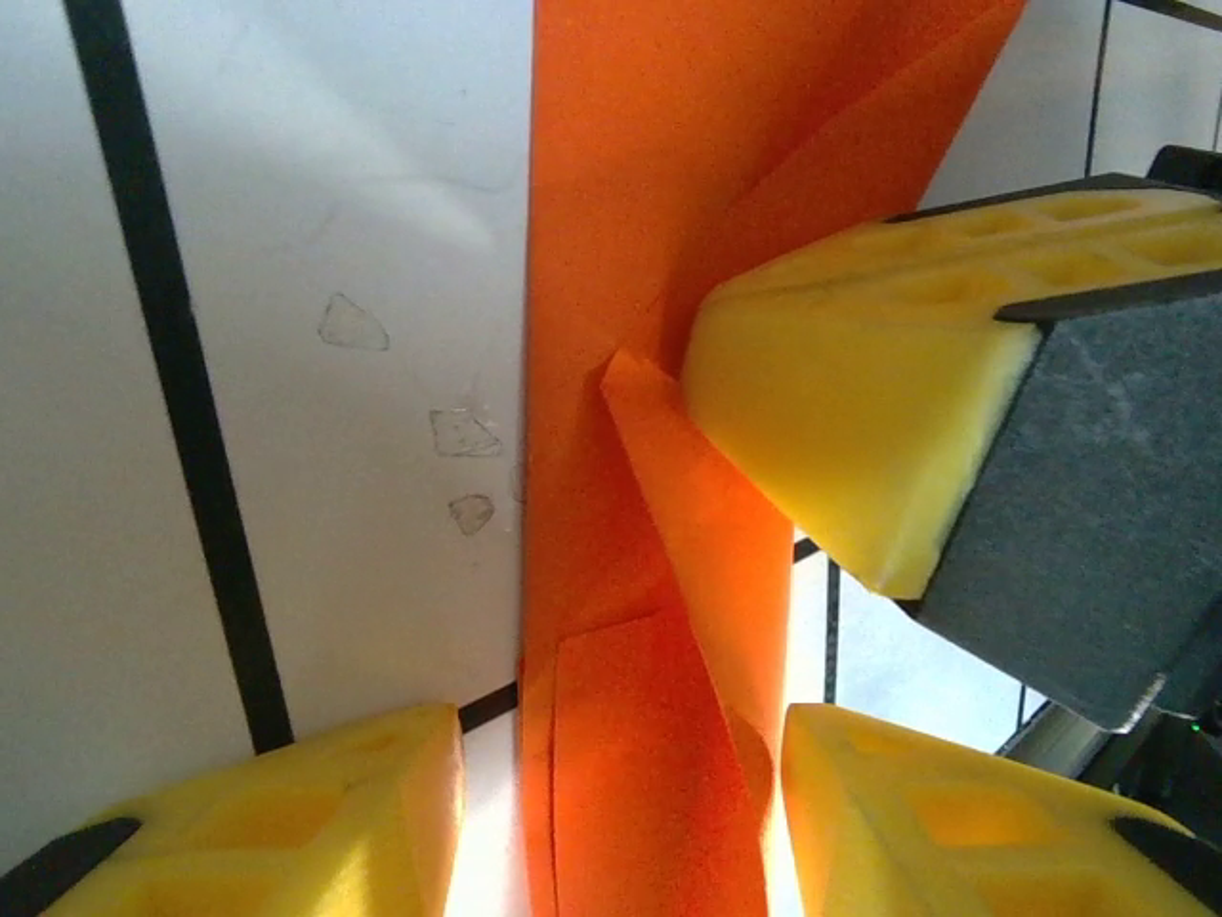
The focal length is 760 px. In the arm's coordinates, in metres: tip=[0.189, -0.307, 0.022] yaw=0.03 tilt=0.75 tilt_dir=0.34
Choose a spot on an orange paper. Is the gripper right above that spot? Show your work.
Orange paper: at (631, 287)
Going straight down, the gripper lands at: (561, 699)
Gap right in the image ≈ 0.012 m
Gap up in the image ≈ 0.055 m
Image right, in the arm's axes = (cos(yaw), sin(yaw)) = (cos(0.03), sin(0.03)) = (1.000, 0.030)
Image up, in the arm's axes = (-sin(yaw), cos(yaw)) = (-0.030, 1.000)
Move = gap right × image right + gap up × image up = 0.012 × (1.000, 0.030) + 0.055 × (-0.030, 1.000) = (0.010, 0.055) m
Goal = tip + move = (0.189, -0.307) + (0.010, 0.055) = (0.199, -0.252) m
Distance to move = √(0.010² + 0.055²) = 0.056 m
Lined up (within 0.02 m)? 0.056 ≥ 0.02, so no
